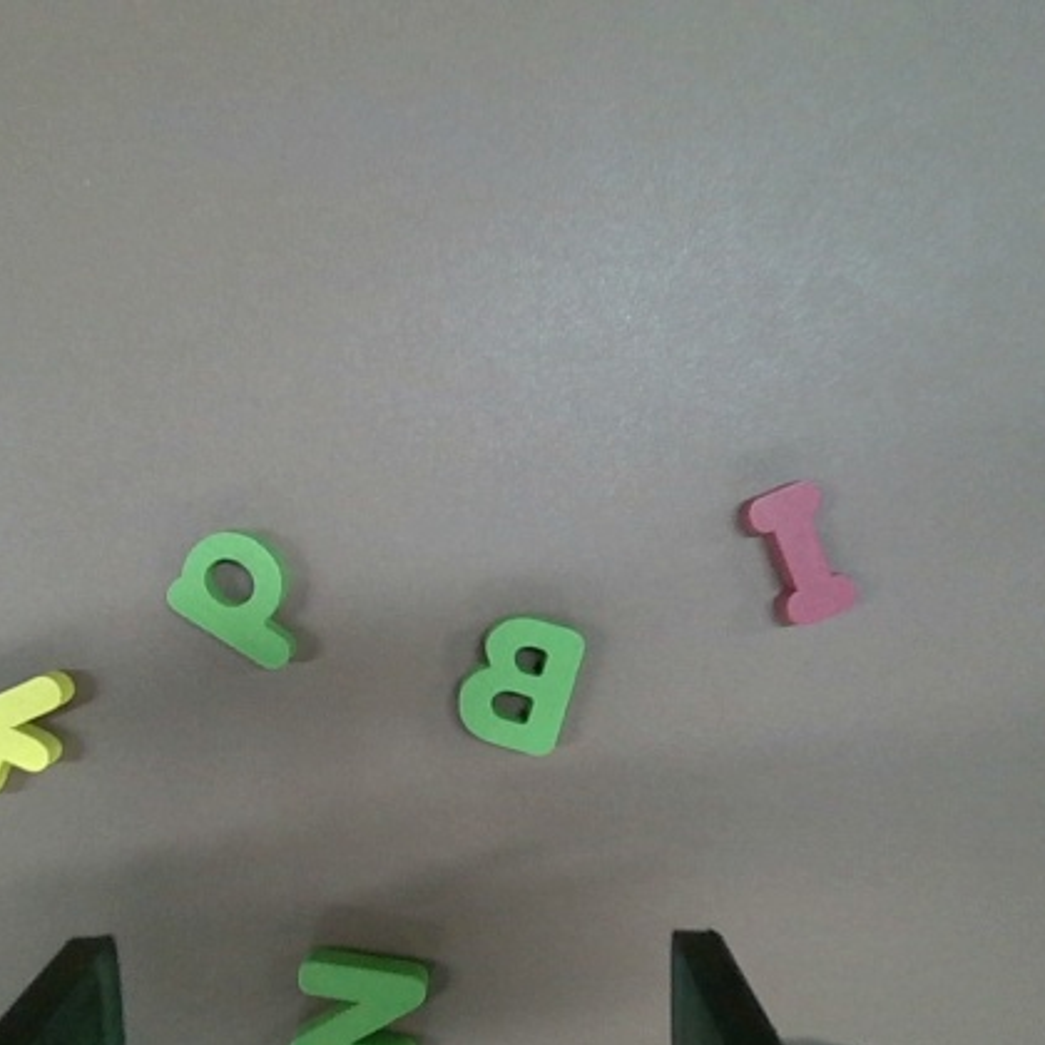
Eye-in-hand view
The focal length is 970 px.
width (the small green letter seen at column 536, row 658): 23 mm.
